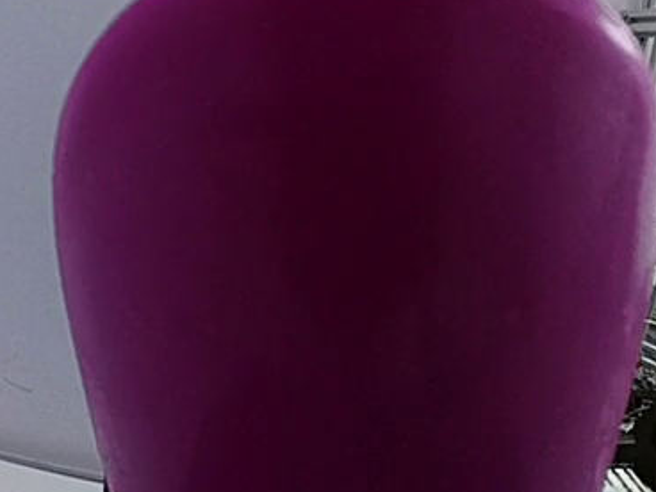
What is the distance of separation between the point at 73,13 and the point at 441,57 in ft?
2.334

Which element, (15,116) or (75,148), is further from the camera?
(15,116)

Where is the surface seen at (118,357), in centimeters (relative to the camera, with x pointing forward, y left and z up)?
(6.0, 2.2, -1.2)

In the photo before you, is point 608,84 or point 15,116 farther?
point 15,116

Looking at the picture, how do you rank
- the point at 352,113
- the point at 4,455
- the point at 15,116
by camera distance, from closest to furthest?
the point at 352,113
the point at 15,116
the point at 4,455

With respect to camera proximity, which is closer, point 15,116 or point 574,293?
point 574,293

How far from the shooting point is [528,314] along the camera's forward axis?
54 millimetres

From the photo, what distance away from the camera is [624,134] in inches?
2.12

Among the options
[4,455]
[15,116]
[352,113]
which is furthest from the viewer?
[4,455]

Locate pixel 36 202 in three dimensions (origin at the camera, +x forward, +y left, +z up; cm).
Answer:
(69.6, 36.3, 5.2)

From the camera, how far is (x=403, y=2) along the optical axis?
50mm

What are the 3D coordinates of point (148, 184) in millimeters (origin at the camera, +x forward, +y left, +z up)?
(54, 17, 6)

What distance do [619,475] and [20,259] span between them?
40.71 inches

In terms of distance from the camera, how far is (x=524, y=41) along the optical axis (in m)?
0.051

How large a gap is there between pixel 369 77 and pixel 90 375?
44 millimetres

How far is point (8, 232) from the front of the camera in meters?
0.703

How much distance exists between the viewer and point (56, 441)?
0.785 m

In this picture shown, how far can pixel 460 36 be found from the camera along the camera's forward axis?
0.050 m

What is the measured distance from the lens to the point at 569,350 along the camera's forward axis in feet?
0.183

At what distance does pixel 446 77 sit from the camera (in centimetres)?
5.1

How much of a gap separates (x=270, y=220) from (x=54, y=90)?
0.712 metres

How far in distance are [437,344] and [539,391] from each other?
0.47 inches

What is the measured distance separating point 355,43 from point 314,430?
0.036 m
